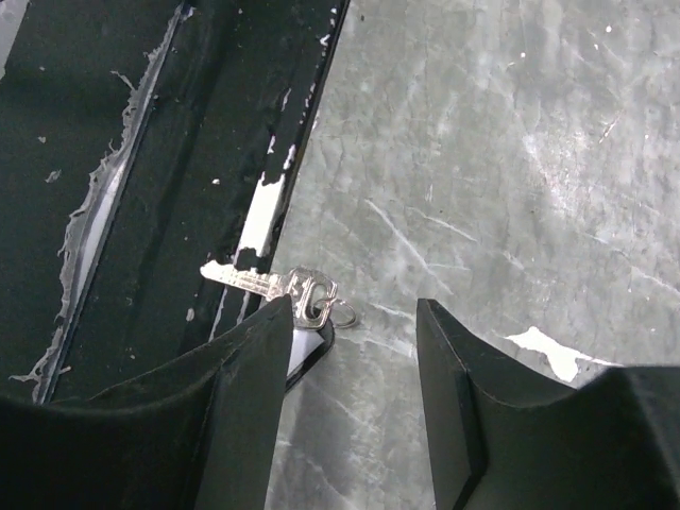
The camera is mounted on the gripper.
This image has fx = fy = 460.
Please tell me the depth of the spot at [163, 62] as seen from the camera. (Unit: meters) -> Looks like 0.192 m.
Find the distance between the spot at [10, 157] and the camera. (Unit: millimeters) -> That's 186 mm.
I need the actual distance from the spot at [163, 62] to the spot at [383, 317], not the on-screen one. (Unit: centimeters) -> Roughly 13.7 cm in a straight line.
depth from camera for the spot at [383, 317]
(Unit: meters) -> Looks like 0.188 m.
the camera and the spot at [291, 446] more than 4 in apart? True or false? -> true
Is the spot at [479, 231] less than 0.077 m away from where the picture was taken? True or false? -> false
